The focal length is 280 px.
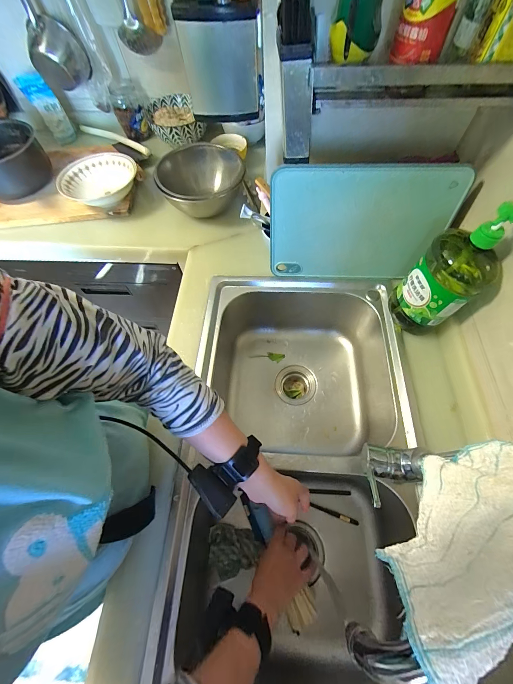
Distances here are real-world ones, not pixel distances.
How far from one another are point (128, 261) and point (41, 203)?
311 mm

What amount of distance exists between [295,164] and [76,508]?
0.536m

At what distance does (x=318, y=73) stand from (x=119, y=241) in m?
0.606

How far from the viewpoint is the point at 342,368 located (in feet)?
2.426

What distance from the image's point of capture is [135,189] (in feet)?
3.019

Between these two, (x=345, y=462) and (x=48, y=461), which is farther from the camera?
(x=345, y=462)

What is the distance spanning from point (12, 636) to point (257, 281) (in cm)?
60.6

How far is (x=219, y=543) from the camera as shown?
1.826 feet

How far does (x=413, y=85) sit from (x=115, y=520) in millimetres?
667

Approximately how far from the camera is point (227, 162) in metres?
0.752

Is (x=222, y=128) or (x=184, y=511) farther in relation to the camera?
(x=222, y=128)

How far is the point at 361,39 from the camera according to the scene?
1.110 ft

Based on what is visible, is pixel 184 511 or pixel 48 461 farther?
pixel 184 511

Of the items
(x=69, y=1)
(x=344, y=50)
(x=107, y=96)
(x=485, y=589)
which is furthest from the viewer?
(x=107, y=96)

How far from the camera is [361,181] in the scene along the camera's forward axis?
0.484 m

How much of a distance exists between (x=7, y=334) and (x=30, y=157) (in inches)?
38.16

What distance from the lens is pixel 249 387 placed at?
2.418ft

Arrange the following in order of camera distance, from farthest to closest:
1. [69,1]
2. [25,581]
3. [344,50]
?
[69,1] → [344,50] → [25,581]

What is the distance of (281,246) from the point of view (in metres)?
0.624

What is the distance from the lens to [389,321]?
1.947 feet

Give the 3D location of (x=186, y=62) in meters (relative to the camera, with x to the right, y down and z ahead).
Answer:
(-0.142, -0.573, 0.552)

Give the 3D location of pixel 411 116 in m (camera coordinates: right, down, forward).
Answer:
(0.244, -0.356, 0.416)

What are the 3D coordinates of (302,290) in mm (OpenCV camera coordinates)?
(111, -124, 649)
